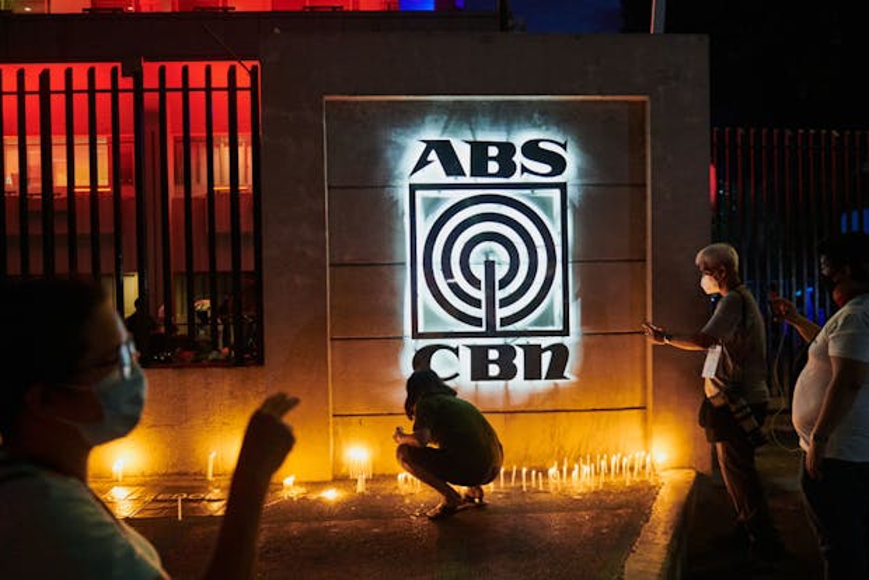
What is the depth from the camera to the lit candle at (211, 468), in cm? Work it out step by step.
Opposite edges: (212, 450), (209, 481)
Real size across the line of sight ≈ 27.4 cm
Apparent size = √((212 - 209)² + (481 - 450)²) = 31 px
Focal length ≈ 910 px
Distance = focal length × real size / apparent size = 910 × 27.4 / 31 = 804.3 cm
